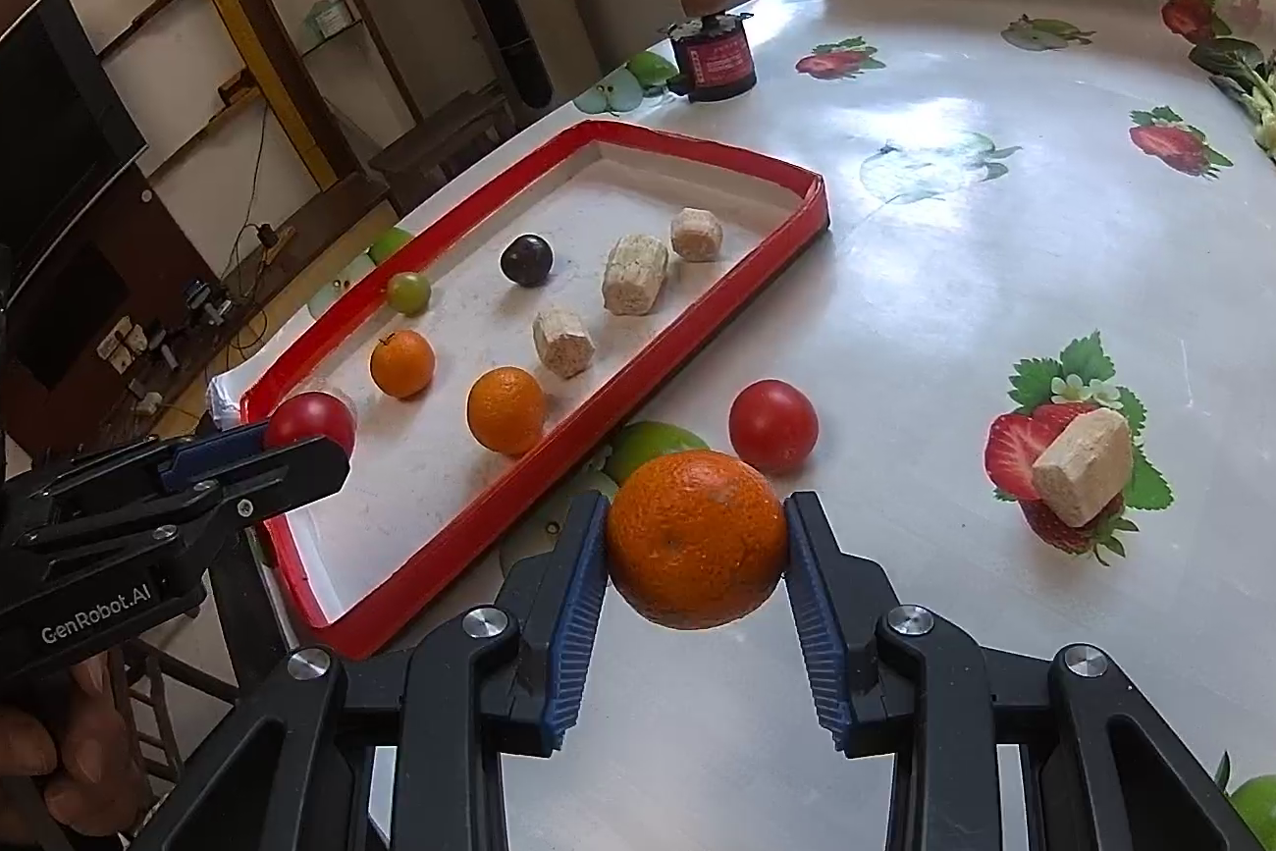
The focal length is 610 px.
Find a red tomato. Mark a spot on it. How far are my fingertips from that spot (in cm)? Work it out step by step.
Where the fingertips would meet: pixel (696, 519), depth ≈ 12.9 cm
Red tomato: pixel (771, 418), depth ≈ 20.2 cm
Forward = object depth − fingertip depth = 20.2 − 12.9 = 7.3 cm
Right of the fingertips ≈ 2.6 cm
Down from the fingertips ≈ -1.4 cm
Distance = √(forward² + right² + down²) = √(7.3² + 2.6² + (-1.4)²) = 7.9 cm
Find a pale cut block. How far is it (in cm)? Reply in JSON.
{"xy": [1088, 462], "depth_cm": 15.3}
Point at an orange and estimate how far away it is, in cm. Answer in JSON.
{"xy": [695, 528], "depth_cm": 10.5}
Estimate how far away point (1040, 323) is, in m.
0.224
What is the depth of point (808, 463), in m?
0.214
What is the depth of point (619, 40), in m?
2.020
